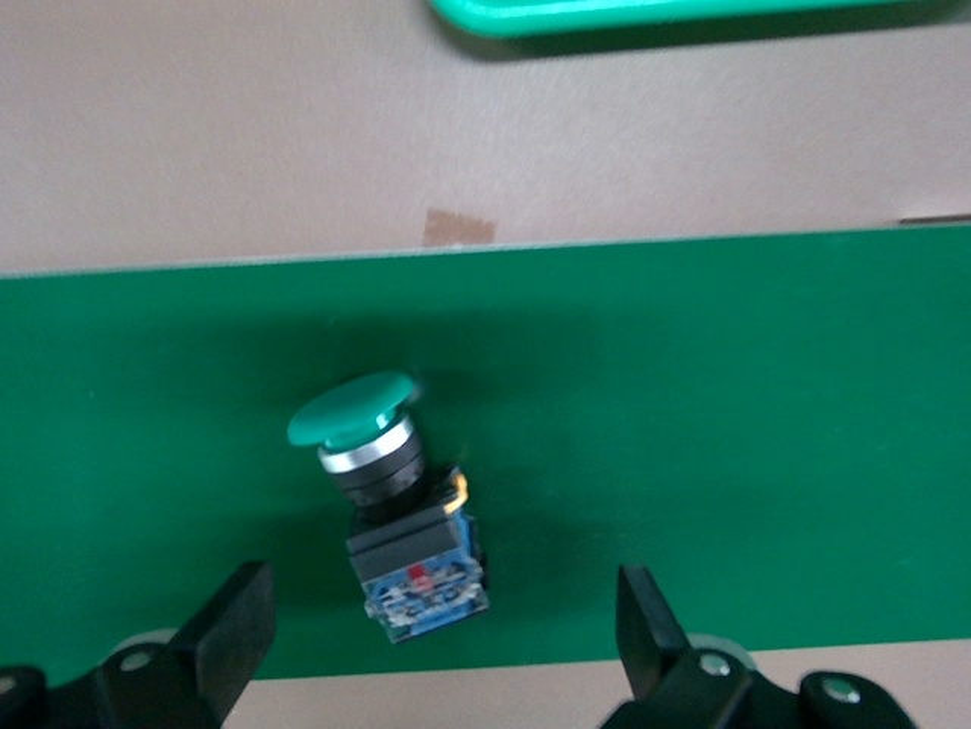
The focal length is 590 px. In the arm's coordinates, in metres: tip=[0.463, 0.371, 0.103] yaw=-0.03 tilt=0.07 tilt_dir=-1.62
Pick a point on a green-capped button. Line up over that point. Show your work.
Green-capped button: at (352, 413)
Going straight down, the gripper lands at: (451, 570)
Gap right in the picture ≈ -0.028 m
Gap up in the picture ≈ 0.045 m
Picture right, in the arm's axes = (cos(yaw), sin(yaw)) = (cos(-0.03), sin(-0.03)) = (1.000, -0.030)
Picture up, in the arm's axes = (-sin(yaw), cos(yaw)) = (0.030, 1.000)
Move = gap right × picture right + gap up × picture up = -0.028 × (1.000, -0.030) + 0.045 × (0.030, 1.000) = (-0.027, 0.046) m
Target = tip + move = (0.463, 0.371) + (-0.027, 0.046) = (0.436, 0.417) m
Distance to move = √((-0.027)² + 0.046²) = 0.053 m
Lined up already (within 0.02 m)? 0.053 ≥ 0.02, so no
